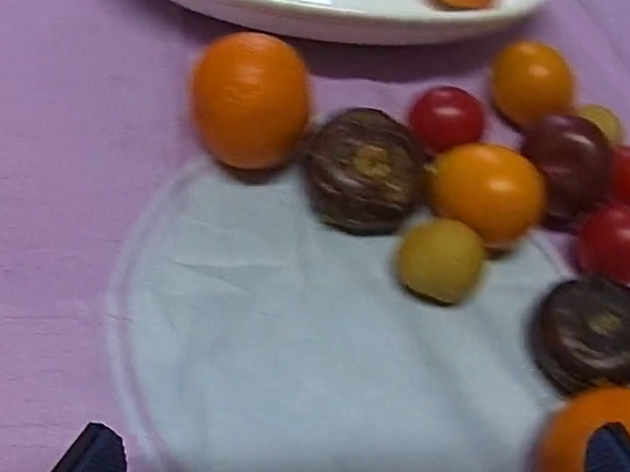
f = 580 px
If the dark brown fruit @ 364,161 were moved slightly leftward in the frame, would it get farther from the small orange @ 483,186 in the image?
yes
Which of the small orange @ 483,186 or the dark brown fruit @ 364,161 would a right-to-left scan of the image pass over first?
the small orange
